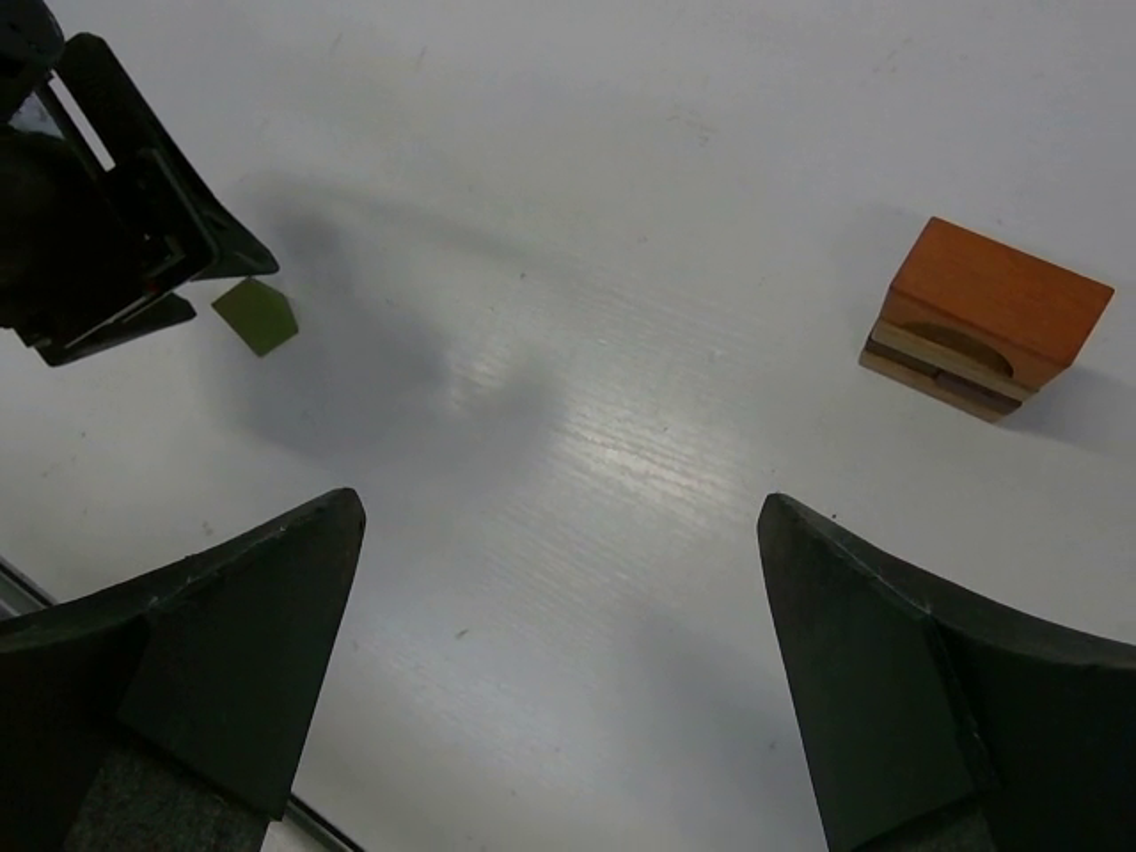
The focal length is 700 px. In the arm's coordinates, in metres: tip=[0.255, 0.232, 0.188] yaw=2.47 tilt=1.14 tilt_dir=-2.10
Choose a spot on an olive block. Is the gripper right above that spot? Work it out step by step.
Olive block: pixel (258, 315)
Going straight down, the gripper lands at: (690, 556)
Offset right in the image ~ -0.231 m
Offset up in the image ~ 0.133 m
Image right, in the arm's axes = (cos(yaw), sin(yaw)) = (cos(2.47), sin(2.47)) = (-0.783, 0.622)
Image up, in the arm's axes = (-sin(yaw), cos(yaw)) = (-0.622, -0.783)
Move = offset right * image right + offset up * image up = -0.231 * (-0.783, 0.622) + 0.133 * (-0.622, -0.783) = (0.098, -0.248) m
New position = tip + move = (0.255, 0.232) + (0.098, -0.248) = (0.353, -0.016) m
Length of the move = sqrt(0.098**2 + (-0.248)**2) = 0.267 m
Lined up (within 0.02 m)? 0.267 >= 0.02, so no
